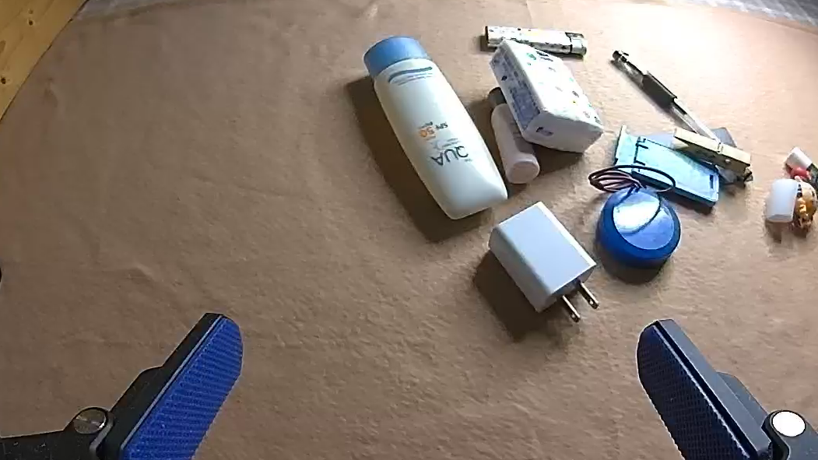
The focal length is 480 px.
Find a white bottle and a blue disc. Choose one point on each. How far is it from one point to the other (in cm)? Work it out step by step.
White bottle: at (444, 147), depth ≈ 27.2 cm
Blue disc: at (639, 228), depth ≈ 25.5 cm
Gap across the image ≈ 12.0 cm
Depth gap = 27.2 - 25.5 = 1.7 cm
Straight-line distance = √(gap across the image² + depth gap²) = √(12.0² + 1.7²) = 12.1 cm
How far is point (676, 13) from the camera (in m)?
0.427
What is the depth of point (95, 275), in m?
0.234
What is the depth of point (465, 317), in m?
0.236
